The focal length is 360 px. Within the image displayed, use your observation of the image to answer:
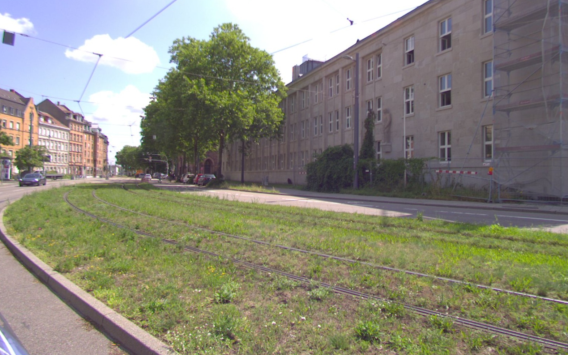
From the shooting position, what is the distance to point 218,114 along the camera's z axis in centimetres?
3224

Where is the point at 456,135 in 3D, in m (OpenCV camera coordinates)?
(10.39, -2.45, 21.40)

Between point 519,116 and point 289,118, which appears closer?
point 519,116

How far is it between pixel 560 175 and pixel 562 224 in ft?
17.4

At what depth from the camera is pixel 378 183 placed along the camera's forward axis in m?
21.8

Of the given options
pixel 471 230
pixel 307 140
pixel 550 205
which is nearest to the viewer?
pixel 471 230

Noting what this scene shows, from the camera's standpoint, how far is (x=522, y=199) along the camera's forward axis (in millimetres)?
15786

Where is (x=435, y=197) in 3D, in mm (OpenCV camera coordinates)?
(7683, 997, 18128)

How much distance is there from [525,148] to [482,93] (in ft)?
16.6

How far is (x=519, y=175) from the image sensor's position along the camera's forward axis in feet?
58.4

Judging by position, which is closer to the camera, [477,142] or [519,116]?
[519,116]

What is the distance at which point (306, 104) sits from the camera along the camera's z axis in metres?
41.6

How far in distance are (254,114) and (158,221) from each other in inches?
1021

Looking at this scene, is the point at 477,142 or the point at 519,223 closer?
the point at 519,223

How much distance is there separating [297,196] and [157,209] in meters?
10.9

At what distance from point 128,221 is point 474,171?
18.3 meters

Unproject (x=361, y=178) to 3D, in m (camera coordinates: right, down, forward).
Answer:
(4.98, 0.05, 23.04)

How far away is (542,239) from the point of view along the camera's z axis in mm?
7879

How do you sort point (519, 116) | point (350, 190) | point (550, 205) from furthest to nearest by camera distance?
1. point (350, 190)
2. point (519, 116)
3. point (550, 205)

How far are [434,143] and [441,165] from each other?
5.08 feet

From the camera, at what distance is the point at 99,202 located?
56.4ft

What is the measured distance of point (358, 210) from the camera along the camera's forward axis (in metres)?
14.6

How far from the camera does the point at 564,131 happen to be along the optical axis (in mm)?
14504
